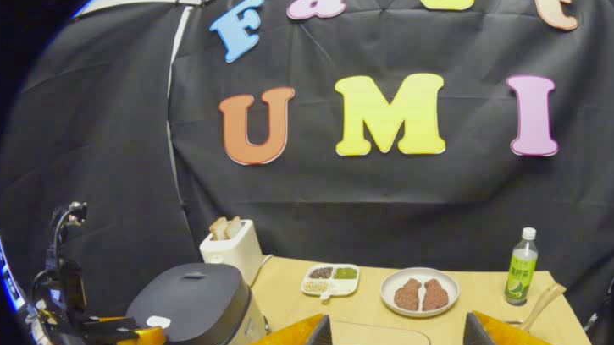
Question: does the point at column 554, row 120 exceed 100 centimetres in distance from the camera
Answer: No

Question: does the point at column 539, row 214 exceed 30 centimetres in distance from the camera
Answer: Yes

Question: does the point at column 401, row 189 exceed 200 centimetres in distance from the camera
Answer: No

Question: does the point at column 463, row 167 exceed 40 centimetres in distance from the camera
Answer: Yes

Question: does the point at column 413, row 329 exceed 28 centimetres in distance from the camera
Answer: Yes

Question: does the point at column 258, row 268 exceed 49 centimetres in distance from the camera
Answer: Yes

